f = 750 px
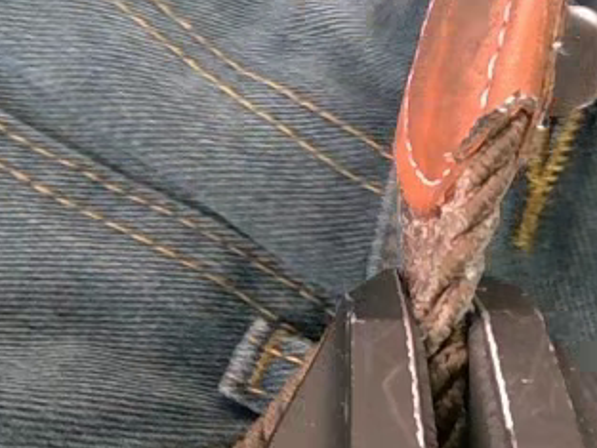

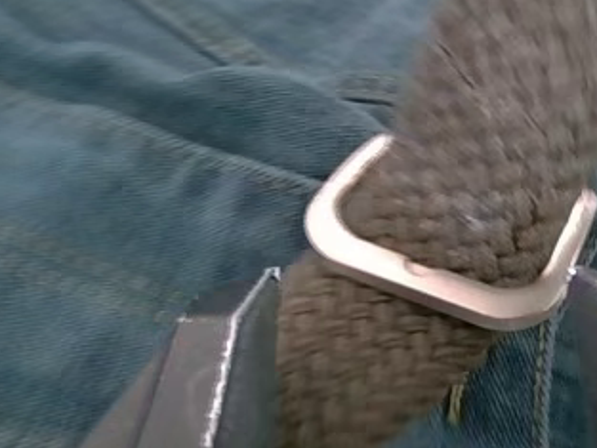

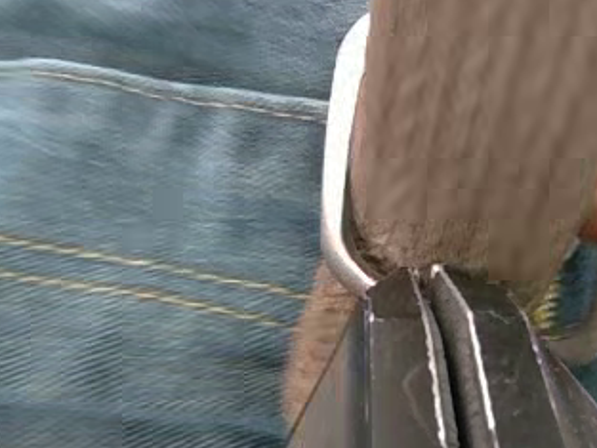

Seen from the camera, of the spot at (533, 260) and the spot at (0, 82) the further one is the spot at (0, 82).
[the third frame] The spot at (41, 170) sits 13.6 centimeters from the camera.
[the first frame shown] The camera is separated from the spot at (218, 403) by 10.8 centimeters.
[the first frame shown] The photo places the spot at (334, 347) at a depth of 7.5 centimeters.
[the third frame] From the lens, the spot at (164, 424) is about 11.5 centimeters away.
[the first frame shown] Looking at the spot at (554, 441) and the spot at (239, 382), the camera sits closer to the spot at (554, 441).
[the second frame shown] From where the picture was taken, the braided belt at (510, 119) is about 10.2 centimeters away.
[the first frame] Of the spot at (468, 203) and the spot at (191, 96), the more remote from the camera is the spot at (191, 96).
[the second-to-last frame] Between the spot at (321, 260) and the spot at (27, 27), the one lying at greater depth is the spot at (27, 27).
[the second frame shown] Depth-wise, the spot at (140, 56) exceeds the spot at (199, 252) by 3.8 centimeters.
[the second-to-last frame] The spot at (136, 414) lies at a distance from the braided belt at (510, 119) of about 6.3 centimeters.
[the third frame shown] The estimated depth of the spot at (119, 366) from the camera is 11.9 centimeters.
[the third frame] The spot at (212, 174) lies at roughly 13.6 centimeters from the camera.
